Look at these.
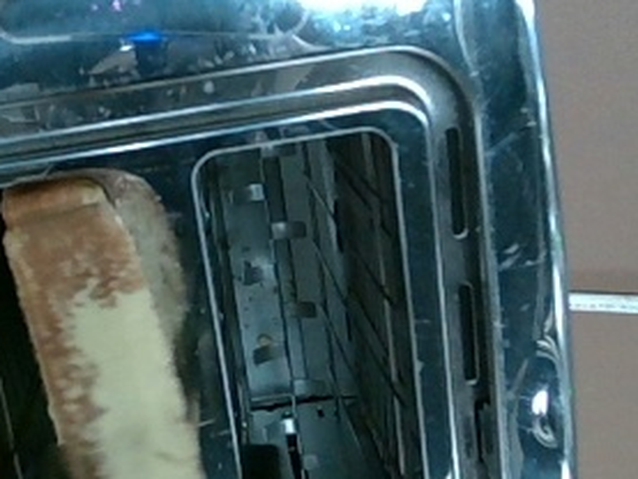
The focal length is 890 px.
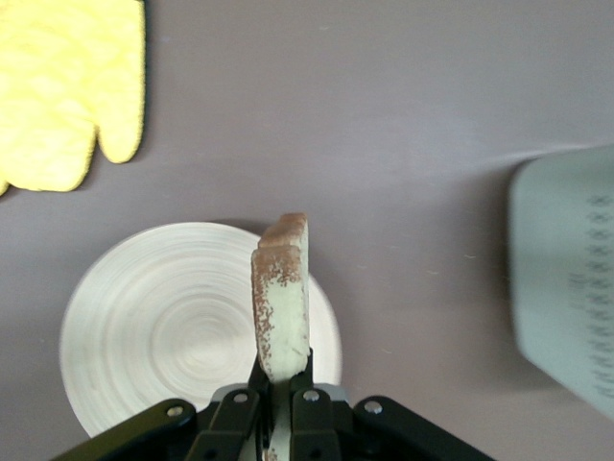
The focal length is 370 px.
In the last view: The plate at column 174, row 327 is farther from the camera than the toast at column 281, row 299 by 31.2 cm.
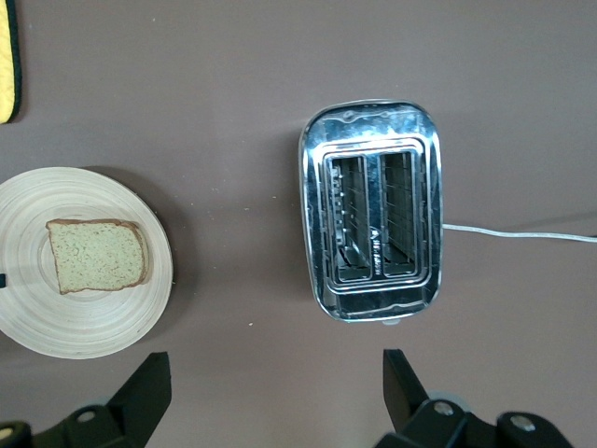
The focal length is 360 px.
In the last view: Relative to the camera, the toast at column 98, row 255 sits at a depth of 56.6 cm.
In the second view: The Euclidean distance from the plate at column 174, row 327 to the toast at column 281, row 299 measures 35.8 cm.
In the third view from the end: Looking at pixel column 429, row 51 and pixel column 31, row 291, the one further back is pixel column 429, row 51.
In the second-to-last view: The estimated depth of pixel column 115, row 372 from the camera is 43.0 cm.
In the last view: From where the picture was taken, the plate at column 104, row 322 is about 58.5 cm away.
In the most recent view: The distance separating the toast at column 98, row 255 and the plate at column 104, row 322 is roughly 11.3 cm.
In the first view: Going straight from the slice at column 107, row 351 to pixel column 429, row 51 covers 7.6 cm.
